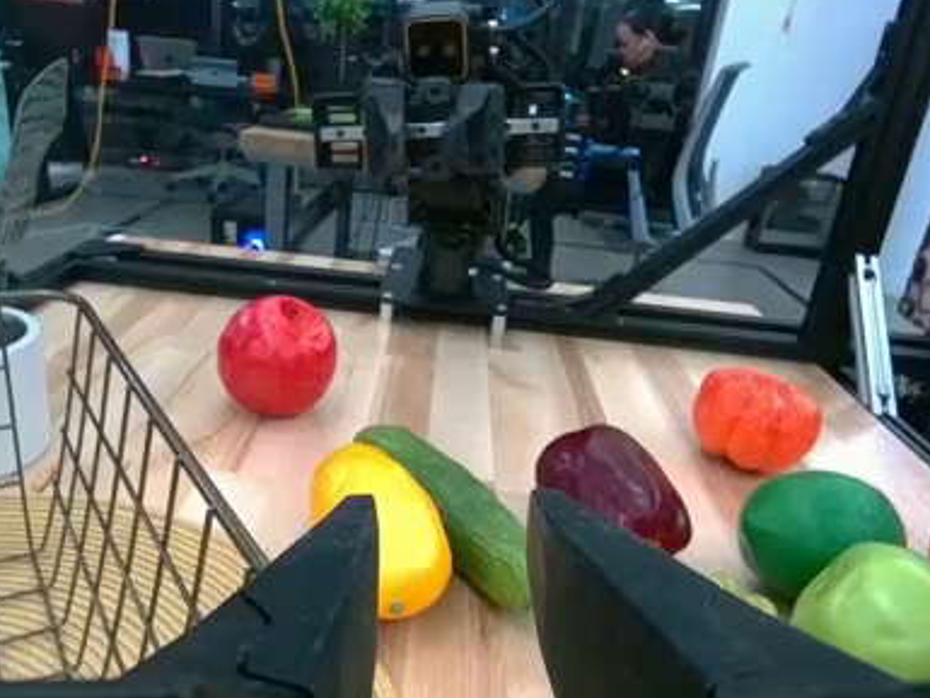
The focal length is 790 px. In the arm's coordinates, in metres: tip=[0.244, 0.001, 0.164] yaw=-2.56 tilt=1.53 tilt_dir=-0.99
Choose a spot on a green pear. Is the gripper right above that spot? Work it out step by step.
Green pear: at (885, 605)
Where the gripper would land: below the picture
Error right in the picture ≈ 0.195 m
Error up in the picture ≈ 0.152 m
Picture right, in the arm's axes = (cos(yaw), sin(yaw)) = (cos(-2.56), sin(-2.56)) = (-0.836, -0.549)
Picture up, in the arm's axes = (-sin(yaw), cos(yaw)) = (0.549, -0.836)
Move = error right × picture right + error up × picture up = 0.195 × (-0.836, -0.549) + 0.152 × (0.549, -0.836) = (-0.080, -0.234) m
Goal = tip + move = (0.244, 0.001) + (-0.080, -0.234) = (0.164, -0.233) m
Length of the move = √((-0.080)² + (-0.234)²) = 0.247 m
Lined up (within 0.02 m)? 0.247 ≥ 0.02, so no
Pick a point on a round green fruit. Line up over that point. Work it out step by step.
Round green fruit: at (815, 513)
Where the gripper would land: below the picture
Error right in the picture ≈ 0.210 m
Error up in the picture ≈ 0.230 m
Picture right, in the arm's axes = (cos(yaw), sin(yaw)) = (cos(-2.56), sin(-2.56)) = (-0.836, -0.549)
Picture up, in the arm's axes = (-sin(yaw), cos(yaw)) = (0.549, -0.836)
Move = error right × picture right + error up × picture up = 0.210 × (-0.836, -0.549) + 0.230 × (0.549, -0.836) = (-0.049, -0.308) m
Goal = tip + move = (0.244, 0.001) + (-0.049, -0.308) = (0.195, -0.307) m
Length of the move = √((-0.049)² + (-0.308)²) = 0.312 m
Lined up already (within 0.02 m)? 0.312 ≥ 0.02, so no
